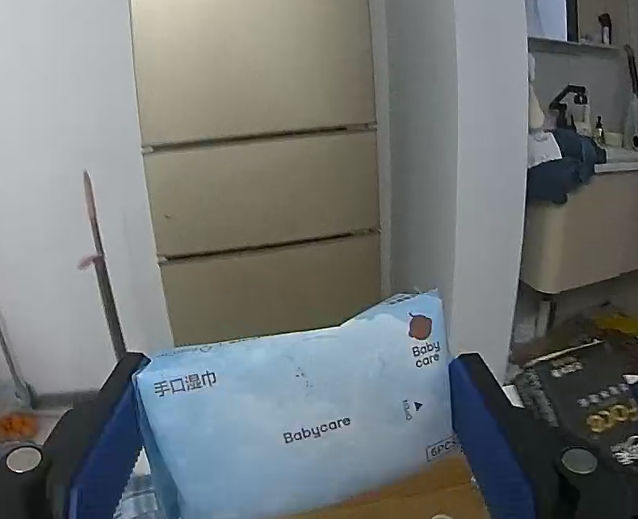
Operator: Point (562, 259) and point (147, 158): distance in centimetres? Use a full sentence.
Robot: The estimated distance from point (147, 158) to point (562, 259) is 124.5 centimetres.
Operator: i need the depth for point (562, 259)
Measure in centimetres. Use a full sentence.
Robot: The photo places point (562, 259) at a depth of 144.8 centimetres.
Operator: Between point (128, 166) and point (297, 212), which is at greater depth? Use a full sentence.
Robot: Of point (128, 166) and point (297, 212), the one farther from the camera is point (128, 166).
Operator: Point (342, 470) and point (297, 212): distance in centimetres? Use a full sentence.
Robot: The segment joining point (342, 470) and point (297, 212) has a length of 102.5 centimetres.
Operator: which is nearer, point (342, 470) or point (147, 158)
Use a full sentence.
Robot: Out of point (342, 470) and point (147, 158), closest to the camera is point (342, 470).
